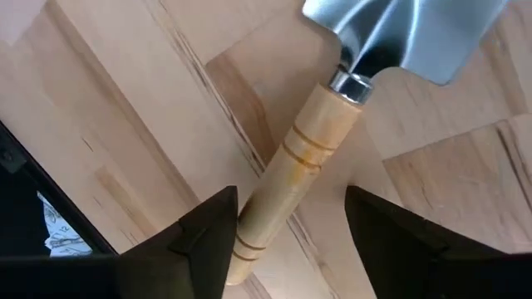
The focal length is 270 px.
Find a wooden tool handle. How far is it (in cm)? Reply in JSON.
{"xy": [327, 115], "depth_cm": 7.8}
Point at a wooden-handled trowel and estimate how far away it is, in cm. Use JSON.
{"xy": [418, 36], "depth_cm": 7.1}
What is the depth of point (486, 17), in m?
0.07
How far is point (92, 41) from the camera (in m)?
0.11
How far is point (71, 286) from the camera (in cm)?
3.6
